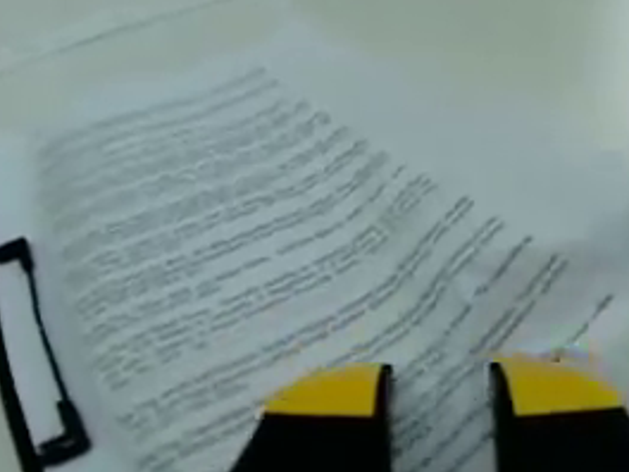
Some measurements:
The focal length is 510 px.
Does the camera see the spot at pixel x=377, y=25 at a greater distance than the spot at pixel x=527, y=60?

yes

What depth would a depth sensor at the camera report for the spot at pixel x=439, y=261?

Seen from the camera, the spot at pixel x=439, y=261 lies at a depth of 159 millimetres.

What's the z-distance of the spot at pixel x=446, y=368 from the camera?

Measured from the camera, the spot at pixel x=446, y=368 is 129 millimetres away.

Please give distance of the spot at pixel x=439, y=261 from the spot at pixel x=201, y=187.

A straight line from the spot at pixel x=439, y=261 to the spot at pixel x=201, y=187 would be 98 millimetres long.

Compute the norm of the vector from the spot at pixel x=570, y=208 to the spot at pixel x=527, y=60.

The segment joining the spot at pixel x=570, y=208 and the spot at pixel x=527, y=60 has a length of 161 millimetres.

What's the distance to the spot at pixel x=201, y=187 from the camera position?

The spot at pixel x=201, y=187 sits 198 millimetres from the camera.

What's the depth of the spot at pixel x=377, y=287 in this frame?

The spot at pixel x=377, y=287 is at a depth of 154 millimetres.

